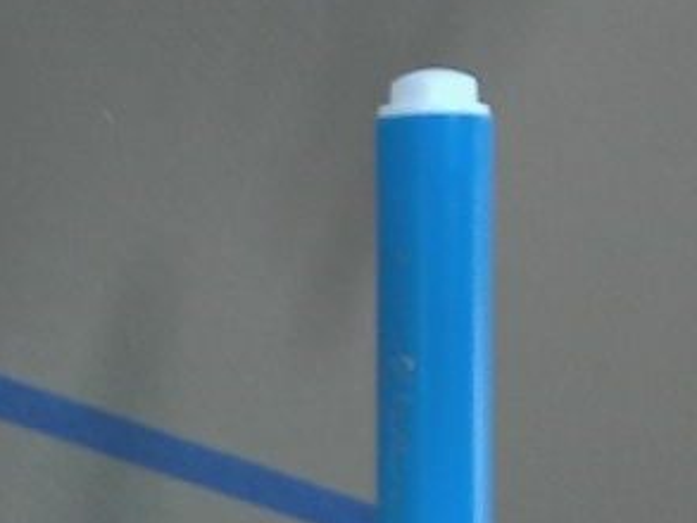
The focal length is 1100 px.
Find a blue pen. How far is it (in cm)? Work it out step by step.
Position in the image: (434, 122)
Edge pixels: (379, 419), (491, 419)
Apparent size = 491 - 379 = 112 px
Actual size ≈ 1.3 cm
Distance from the camera = focal length * actual size / apparent size = 1100 * 1.3 / 112 = 12.8 cm
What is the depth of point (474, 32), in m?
0.269
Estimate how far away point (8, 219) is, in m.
0.248
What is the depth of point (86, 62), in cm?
24.8
